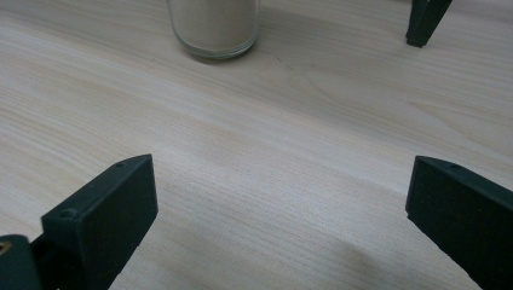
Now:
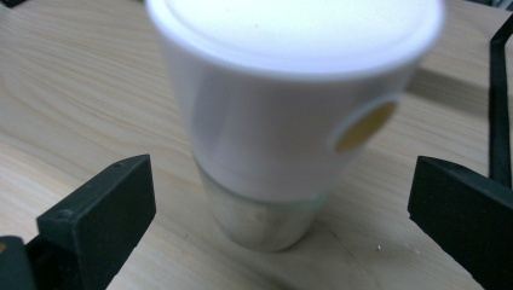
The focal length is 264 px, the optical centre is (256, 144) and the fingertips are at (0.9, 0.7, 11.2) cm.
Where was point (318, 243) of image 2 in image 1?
[263, 62]
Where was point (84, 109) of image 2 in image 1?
out of view
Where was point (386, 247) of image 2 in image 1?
[319, 64]
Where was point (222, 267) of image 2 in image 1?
[185, 75]
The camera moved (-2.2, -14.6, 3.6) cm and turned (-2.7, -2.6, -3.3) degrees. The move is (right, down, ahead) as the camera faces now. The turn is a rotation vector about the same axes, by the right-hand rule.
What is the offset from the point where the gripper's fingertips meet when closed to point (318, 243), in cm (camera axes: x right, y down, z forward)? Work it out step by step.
Match in image 1: (263, 62)
Lens distortion: small
Without the rotation = (263, 62) rotated by (2.7, 2.6, 3.3) degrees = (280, 49)
Disparity in y = 49 - 243 = -194 px
Pixels from centre = 49 - 144 = -95 px
Depth = (focal length × move down - pixels from centre × move ahead) / disparity = (264 × (-14.6) - (-95) × 3.6) / (-194) = (-3854.4 - (-342)) / (-194) = -3512.4 / (-194) = 18.1 cm
Right of the camera = (x - centre x) × depth / focal length = (318 - 256) × 18.1 / 264 = 4.3 cm
Down from the camera = (y - centre y) × depth / focal length = (243 - 144) × 18.1 / 264 = 6.8 cm
Offset = (right, down, depth) - fingertips = (4.3, 6.8, 18.1) - (0.9, 0.7, 11.2) = (3.4, 6.1, 6.9) cm
Between the fingers? no
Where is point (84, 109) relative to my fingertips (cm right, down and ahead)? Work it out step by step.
Match in image 1: out of view, so can't triangulate
Depth ≈ 22.0 cm
Right of the camera ≈ -14.5 cm
Down from the camera ≈ -3.0 cm
Offset = (right, down, depth) - fingertips = (-14.5, -3.0, 22.0) - (0.9, 0.7, 11.2) = (-15.4, -3.7, 10.8) cm
Between the fingers? no
